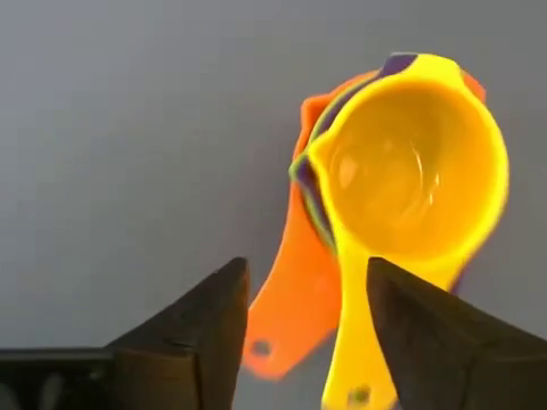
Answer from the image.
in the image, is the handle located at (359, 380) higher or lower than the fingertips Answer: lower
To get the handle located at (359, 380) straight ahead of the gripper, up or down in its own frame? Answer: down
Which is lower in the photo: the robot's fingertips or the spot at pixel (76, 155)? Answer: the robot's fingertips
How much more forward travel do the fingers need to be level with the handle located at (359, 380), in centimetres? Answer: ~2.1 centimetres
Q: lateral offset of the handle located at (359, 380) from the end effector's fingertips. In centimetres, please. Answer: 2.4 centimetres right
